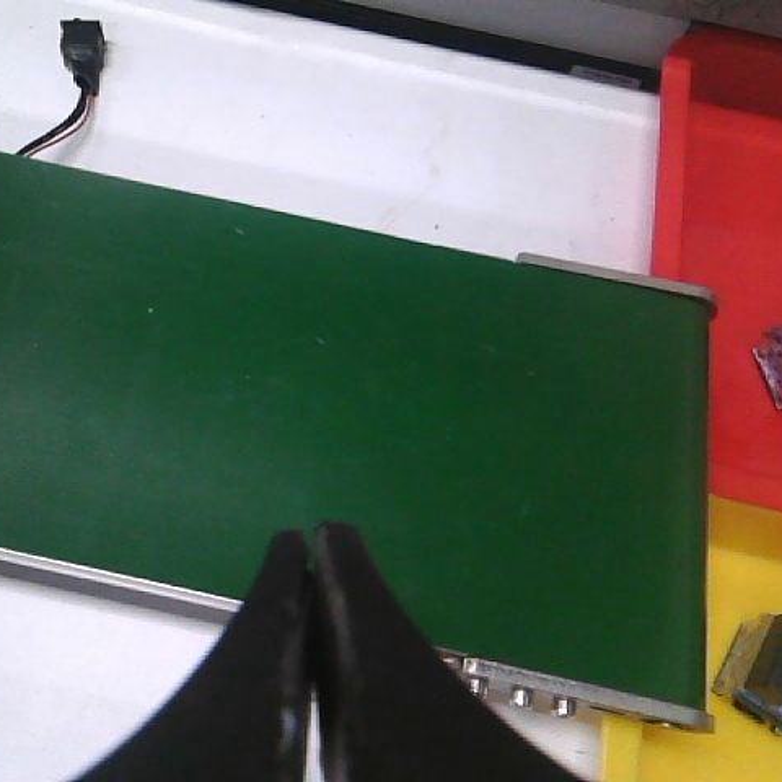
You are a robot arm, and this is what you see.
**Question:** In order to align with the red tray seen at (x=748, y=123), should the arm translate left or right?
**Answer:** Right

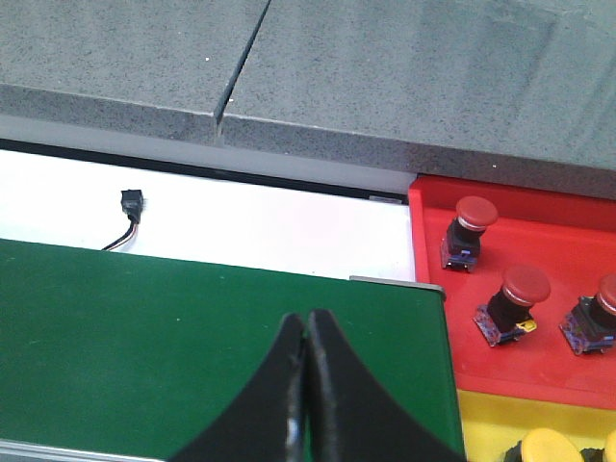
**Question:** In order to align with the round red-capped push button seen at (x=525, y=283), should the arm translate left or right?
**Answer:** Right

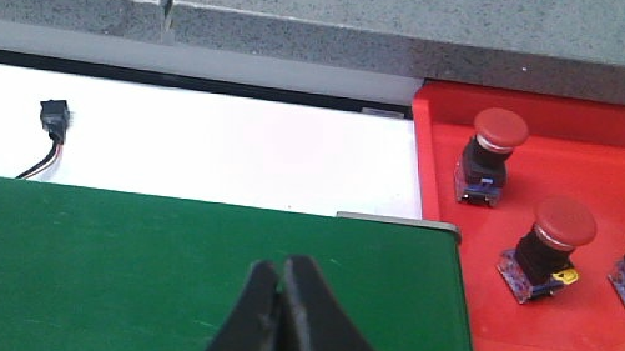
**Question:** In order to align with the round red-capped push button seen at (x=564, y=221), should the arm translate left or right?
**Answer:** Right

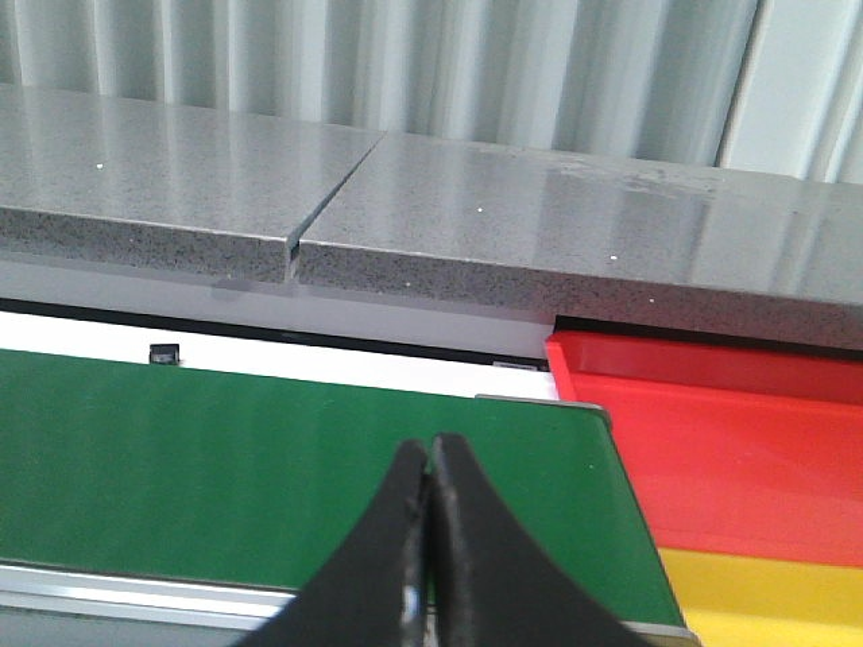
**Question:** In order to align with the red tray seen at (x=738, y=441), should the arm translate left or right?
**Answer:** Right

